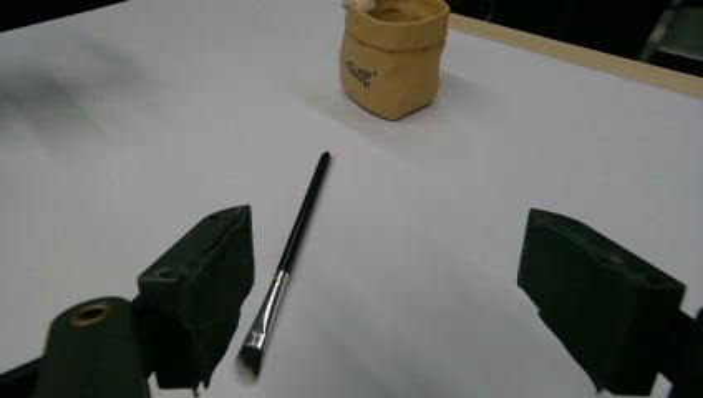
Query: How far from the camera would you say the spot at 148,320 is?
Result: 6.5 centimetres
Query: How far from the camera would you say the spot at 325,118 is?
Result: 29.7 centimetres
Query: How far from the camera would you say the spot at 305,339 is?
Result: 17.1 centimetres
Query: How far from the camera would you say the spot at 98,63 is?
Result: 39.0 centimetres
Query: How far from the camera would you say the spot at 347,335 is?
Result: 17.1 centimetres
Query: How far from the camera would you say the spot at 234,30 is?
Result: 43.5 centimetres
Query: Give the depth of the spot at 372,103 relative to the camera.
Result: 28.5 centimetres
Query: Measure the spot at 98,63 to the spot at 347,335, straight line.
Result: 41.0 centimetres
